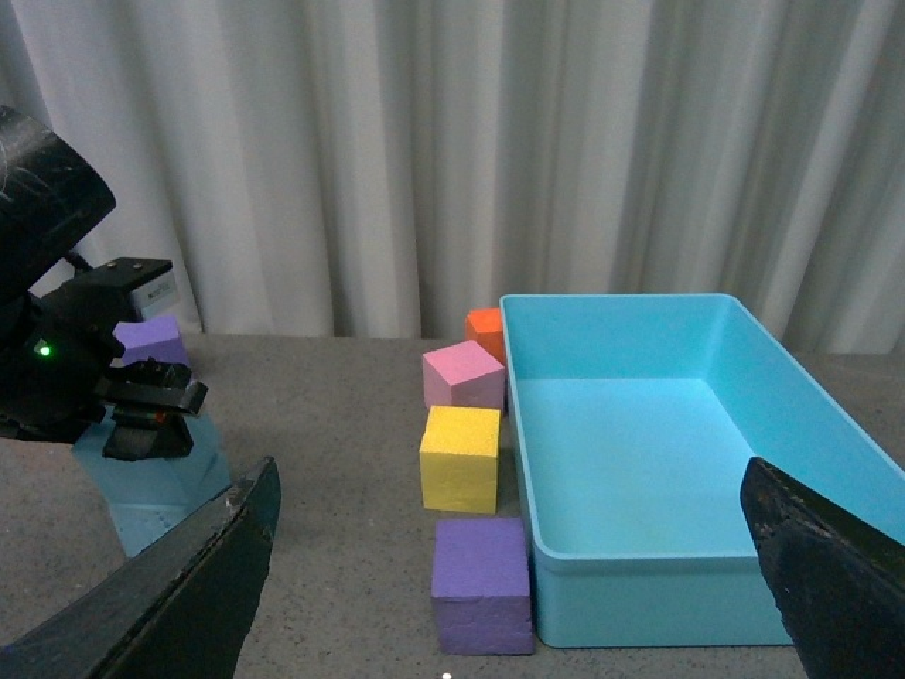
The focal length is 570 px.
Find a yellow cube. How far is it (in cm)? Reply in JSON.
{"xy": [460, 444], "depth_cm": 43.4}
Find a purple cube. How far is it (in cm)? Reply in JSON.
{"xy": [478, 587], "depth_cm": 33.3}
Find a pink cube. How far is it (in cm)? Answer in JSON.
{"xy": [463, 375], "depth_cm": 52.4}
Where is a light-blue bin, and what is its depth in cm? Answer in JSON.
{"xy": [648, 396], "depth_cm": 59.8}
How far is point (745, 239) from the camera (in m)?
0.668
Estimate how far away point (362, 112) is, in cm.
57.9
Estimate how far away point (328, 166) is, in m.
0.634
